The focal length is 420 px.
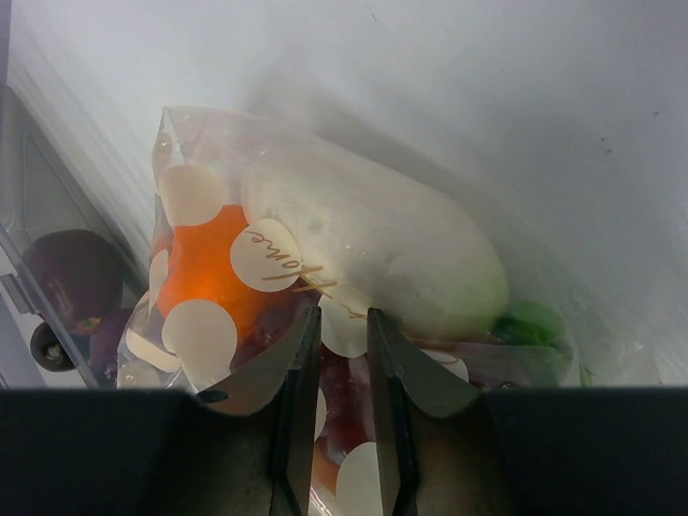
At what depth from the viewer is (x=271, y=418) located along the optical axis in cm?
6.7

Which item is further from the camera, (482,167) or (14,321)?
(14,321)

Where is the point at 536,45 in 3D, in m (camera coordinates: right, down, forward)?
(0.064, -0.074, 0.142)

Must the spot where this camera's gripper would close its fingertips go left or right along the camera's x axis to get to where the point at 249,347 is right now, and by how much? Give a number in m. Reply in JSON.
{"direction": "left", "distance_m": 0.033}

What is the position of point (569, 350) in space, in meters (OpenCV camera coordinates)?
(0.083, 0.033, 0.157)

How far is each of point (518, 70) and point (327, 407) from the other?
0.135 meters

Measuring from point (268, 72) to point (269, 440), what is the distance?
201 mm

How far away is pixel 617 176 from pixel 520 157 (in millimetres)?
32

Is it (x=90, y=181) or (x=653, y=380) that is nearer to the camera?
(x=653, y=380)

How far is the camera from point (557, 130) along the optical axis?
14.5cm

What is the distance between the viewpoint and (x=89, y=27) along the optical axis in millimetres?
314

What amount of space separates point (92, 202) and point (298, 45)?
0.299 metres

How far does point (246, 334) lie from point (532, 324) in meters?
0.110

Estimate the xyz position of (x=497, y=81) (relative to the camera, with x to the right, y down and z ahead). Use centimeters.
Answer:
(5.4, -6.6, 15.2)

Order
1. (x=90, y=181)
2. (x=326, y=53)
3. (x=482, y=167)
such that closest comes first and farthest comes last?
(x=482, y=167)
(x=326, y=53)
(x=90, y=181)

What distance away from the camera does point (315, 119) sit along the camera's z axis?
20.8 centimetres

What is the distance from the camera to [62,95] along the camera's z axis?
37.3cm

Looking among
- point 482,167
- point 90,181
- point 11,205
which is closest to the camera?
point 482,167

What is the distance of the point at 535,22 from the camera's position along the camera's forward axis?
140 mm

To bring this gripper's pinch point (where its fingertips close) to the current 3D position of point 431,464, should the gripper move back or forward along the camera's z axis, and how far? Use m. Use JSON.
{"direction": "back", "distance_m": 0.094}

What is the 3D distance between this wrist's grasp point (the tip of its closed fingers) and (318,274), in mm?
18

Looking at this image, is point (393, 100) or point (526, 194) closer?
point (526, 194)

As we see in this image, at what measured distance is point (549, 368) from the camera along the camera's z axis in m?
0.139

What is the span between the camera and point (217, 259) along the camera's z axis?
0.159m

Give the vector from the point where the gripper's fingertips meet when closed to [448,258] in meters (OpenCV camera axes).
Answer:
(0.035, -0.021, -0.009)

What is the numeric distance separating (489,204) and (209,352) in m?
0.120

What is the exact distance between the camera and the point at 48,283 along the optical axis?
0.317 m
